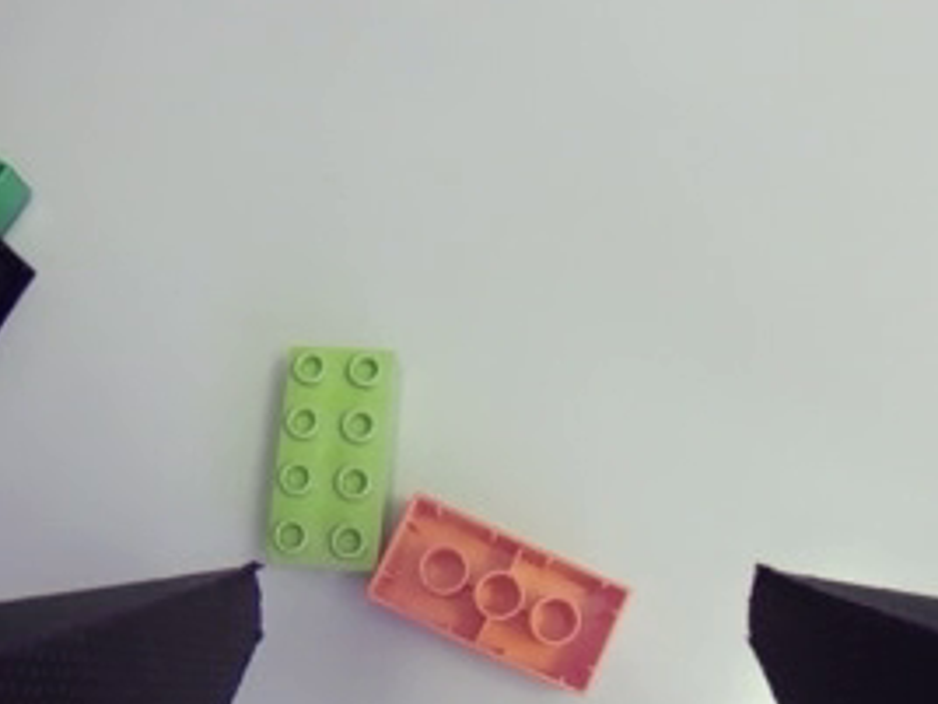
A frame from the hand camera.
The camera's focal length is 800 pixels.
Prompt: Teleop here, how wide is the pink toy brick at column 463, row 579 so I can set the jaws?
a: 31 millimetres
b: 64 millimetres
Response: a: 31 millimetres

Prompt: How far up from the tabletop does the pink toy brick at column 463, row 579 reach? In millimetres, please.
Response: 22 millimetres

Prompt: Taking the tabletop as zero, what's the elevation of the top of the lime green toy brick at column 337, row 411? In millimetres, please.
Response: 22 millimetres

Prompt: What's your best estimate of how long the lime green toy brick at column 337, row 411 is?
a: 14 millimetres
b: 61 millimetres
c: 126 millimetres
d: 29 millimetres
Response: b: 61 millimetres

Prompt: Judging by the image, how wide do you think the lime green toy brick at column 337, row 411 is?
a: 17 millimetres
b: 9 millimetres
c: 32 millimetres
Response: c: 32 millimetres

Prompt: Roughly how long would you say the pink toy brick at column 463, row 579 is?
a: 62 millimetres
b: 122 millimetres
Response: a: 62 millimetres

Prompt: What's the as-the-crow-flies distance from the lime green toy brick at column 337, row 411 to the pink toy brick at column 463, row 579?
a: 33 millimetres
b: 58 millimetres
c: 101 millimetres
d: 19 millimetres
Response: b: 58 millimetres

